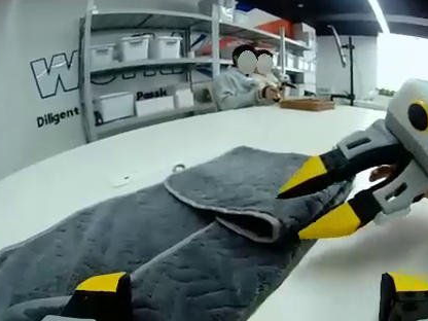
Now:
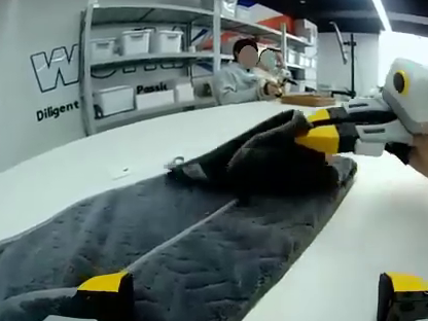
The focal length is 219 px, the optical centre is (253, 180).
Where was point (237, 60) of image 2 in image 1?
[236, 65]
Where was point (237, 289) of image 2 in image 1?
[235, 297]
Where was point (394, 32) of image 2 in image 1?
[392, 34]
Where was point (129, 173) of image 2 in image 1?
[130, 181]
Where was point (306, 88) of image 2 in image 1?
[305, 92]
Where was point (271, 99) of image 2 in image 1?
[269, 103]
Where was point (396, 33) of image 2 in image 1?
[394, 35]
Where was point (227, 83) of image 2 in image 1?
[227, 88]
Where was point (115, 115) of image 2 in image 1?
[116, 122]
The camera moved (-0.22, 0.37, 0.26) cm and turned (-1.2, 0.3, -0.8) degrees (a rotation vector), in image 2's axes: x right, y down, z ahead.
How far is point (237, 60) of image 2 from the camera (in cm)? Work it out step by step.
Same point in image 1: (236, 65)
Lens distortion: too large to triangulate
Estimated depth ≈ 163.3 cm
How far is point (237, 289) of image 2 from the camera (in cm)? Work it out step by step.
Same point in image 1: (235, 297)
Lens distortion: too large to triangulate
Estimated depth ≈ 13.3 cm
